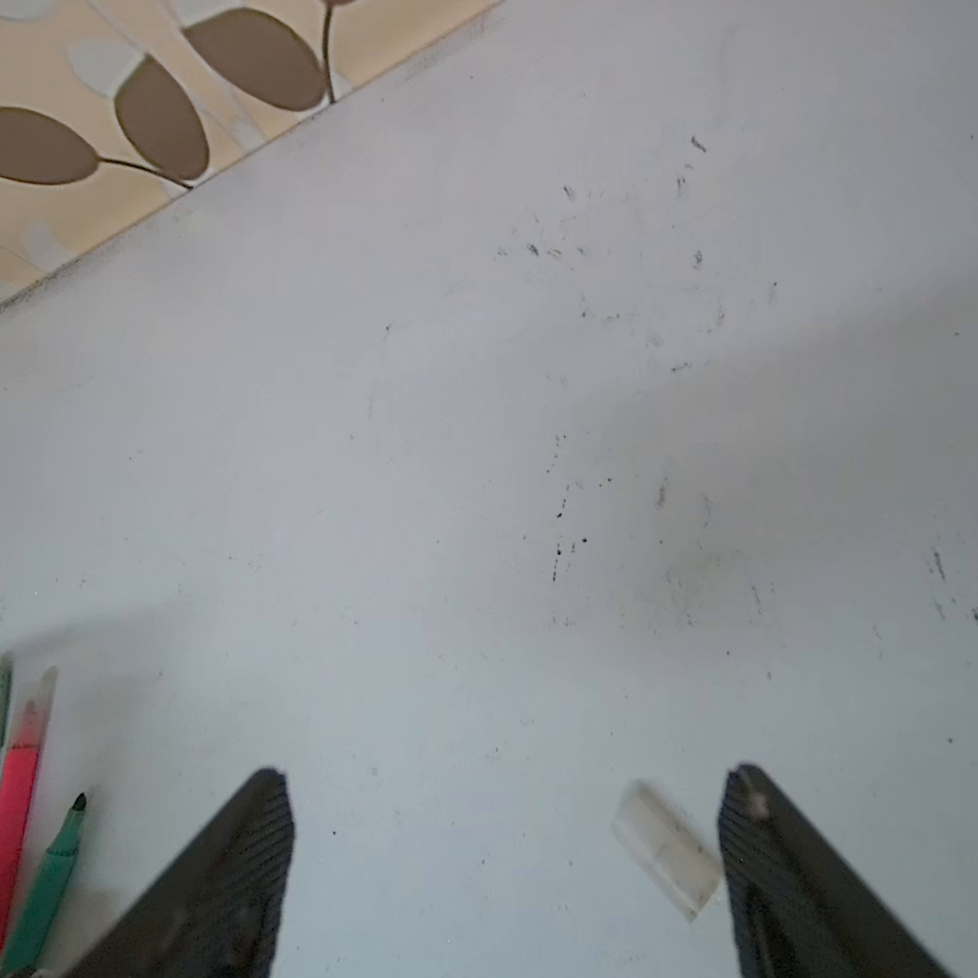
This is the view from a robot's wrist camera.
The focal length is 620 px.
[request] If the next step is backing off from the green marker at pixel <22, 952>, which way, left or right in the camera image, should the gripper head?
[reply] right
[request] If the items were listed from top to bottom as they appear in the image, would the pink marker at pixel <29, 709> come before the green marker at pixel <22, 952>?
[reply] yes
